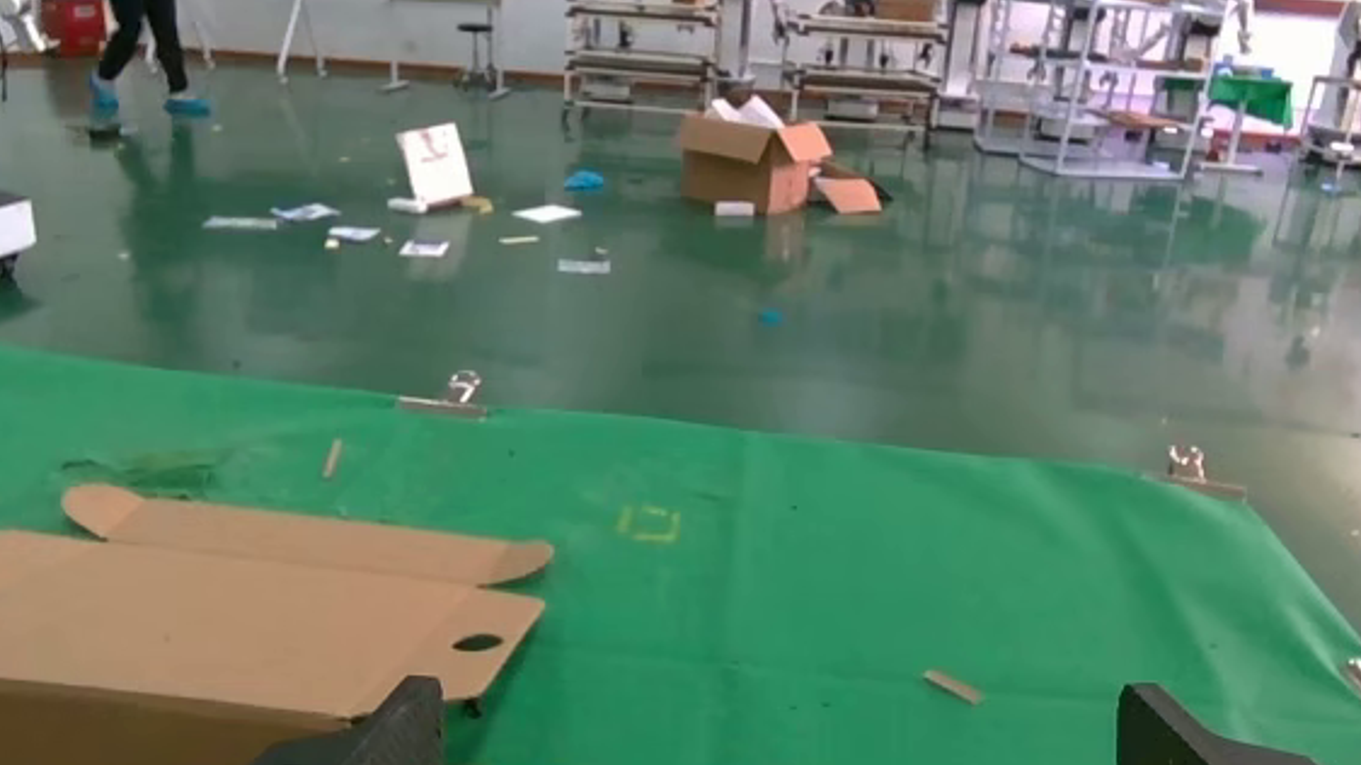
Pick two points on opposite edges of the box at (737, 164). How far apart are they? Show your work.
Physical size ≈ 57.4 cm
Endpoints: (684, 160), (807, 170)
Size in the image = √((807 − 684)² + (170 − 160)²) = 123 px
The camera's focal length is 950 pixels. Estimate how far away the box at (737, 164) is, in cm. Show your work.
Distance = focal length × physical size / size in the image = 950 × 57.4 / 123 = 443.3 cm
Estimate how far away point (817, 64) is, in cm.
561.3
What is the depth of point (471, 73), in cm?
619.8
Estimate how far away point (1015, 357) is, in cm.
305.1
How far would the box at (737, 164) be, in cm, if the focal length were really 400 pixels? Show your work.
Distance = focal length × physical size / size in the image = 400 × 57.4 / 123 = 186.7 cm
